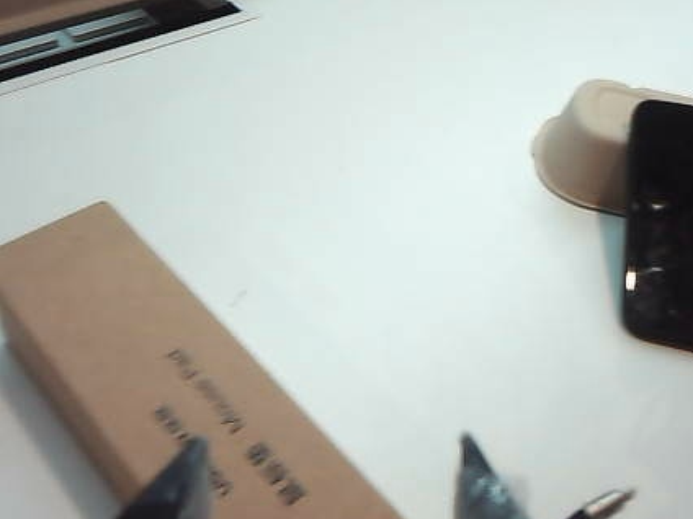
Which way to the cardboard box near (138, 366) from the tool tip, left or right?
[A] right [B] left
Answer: [B] left
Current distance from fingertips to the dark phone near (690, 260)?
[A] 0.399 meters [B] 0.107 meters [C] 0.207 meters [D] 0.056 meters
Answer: [A] 0.399 meters
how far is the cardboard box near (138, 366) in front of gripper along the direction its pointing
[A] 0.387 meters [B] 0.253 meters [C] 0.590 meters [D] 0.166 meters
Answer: [D] 0.166 meters
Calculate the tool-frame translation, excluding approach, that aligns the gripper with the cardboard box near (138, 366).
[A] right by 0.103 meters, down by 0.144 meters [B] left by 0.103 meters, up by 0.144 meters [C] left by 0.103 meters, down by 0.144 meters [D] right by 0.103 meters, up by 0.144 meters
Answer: [C] left by 0.103 meters, down by 0.144 meters
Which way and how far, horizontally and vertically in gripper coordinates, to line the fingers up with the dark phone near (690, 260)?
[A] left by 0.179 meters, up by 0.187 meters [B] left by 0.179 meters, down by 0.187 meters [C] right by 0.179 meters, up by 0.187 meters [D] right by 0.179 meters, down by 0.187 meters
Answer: [D] right by 0.179 meters, down by 0.187 meters
